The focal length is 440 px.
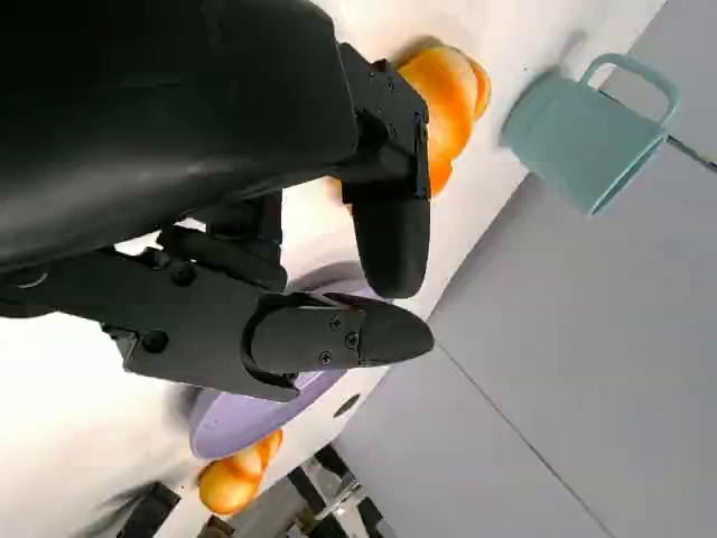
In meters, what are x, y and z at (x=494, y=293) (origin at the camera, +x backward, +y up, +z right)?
(-0.530, -0.027, 0.156)

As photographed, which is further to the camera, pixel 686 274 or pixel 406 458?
pixel 406 458

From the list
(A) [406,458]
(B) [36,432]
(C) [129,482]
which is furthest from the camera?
(A) [406,458]

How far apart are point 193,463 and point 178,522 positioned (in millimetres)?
181

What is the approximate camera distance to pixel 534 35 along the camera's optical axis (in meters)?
0.26

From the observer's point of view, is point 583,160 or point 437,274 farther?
point 437,274

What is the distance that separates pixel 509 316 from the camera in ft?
1.71

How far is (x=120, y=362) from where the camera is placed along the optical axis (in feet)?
0.75

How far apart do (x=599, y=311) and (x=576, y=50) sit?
0.857 feet

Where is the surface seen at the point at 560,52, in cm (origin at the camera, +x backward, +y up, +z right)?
(-30.0, 15.1, 13.5)

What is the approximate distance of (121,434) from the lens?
284mm

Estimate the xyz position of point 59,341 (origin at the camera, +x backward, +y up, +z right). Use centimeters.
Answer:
(-19.0, -3.1, -13.2)

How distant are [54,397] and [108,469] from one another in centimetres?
12.4

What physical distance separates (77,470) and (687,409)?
20.14 inches

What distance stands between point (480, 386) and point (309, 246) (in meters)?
0.38

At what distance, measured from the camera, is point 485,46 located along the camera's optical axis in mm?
235

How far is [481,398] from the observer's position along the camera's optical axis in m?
0.56

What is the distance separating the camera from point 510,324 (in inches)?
20.56

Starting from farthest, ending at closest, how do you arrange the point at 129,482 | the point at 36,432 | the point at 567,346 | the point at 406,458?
1. the point at 406,458
2. the point at 567,346
3. the point at 129,482
4. the point at 36,432

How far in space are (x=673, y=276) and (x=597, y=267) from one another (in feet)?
0.21

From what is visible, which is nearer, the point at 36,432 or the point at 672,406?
the point at 36,432

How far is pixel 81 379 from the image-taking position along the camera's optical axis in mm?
217

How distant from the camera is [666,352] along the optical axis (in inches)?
16.65
